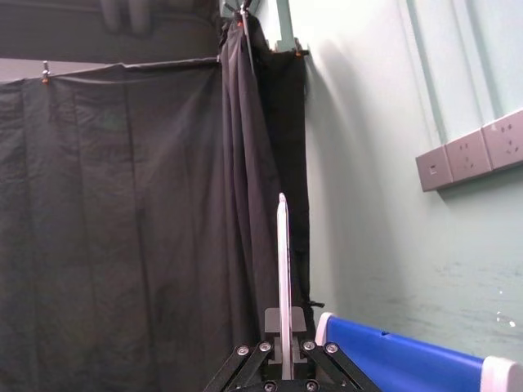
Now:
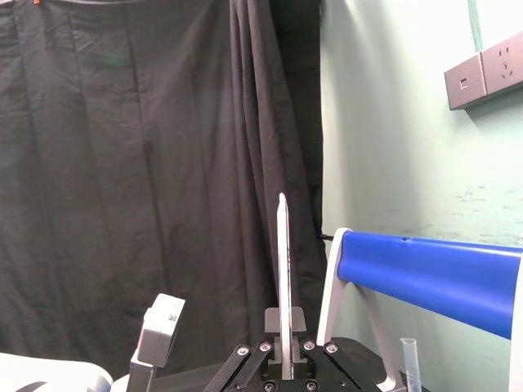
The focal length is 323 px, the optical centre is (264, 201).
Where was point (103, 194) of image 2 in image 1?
[92, 261]
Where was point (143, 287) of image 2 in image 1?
[126, 359]
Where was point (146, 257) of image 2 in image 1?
[132, 326]
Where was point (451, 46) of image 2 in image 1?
[420, 135]
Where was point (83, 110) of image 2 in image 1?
[79, 179]
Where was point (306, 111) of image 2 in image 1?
[292, 181]
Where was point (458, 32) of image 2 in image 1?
[424, 124]
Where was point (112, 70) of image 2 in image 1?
[110, 142]
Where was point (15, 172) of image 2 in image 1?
[4, 239]
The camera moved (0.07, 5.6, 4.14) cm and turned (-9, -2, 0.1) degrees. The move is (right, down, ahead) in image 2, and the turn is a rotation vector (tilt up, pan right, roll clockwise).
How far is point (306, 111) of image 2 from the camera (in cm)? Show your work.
Match in image 1: (292, 181)
Lens distortion: small
Corrected for the turn = (292, 181) rotated by (9, 2, -0.1) degrees = (304, 129)
Shift in y = 129 - 111 = 18 px
Pixels from centre = 129 - 201 = -72 px
Depth = (focal length * move down - pixels from centre * move ahead) / shift = (323 * 5.6 - (-72) * 4.14) / 18 = (1808.8 - (-298.08)) / 18 = 2106.88 / 18 = 117.0 cm
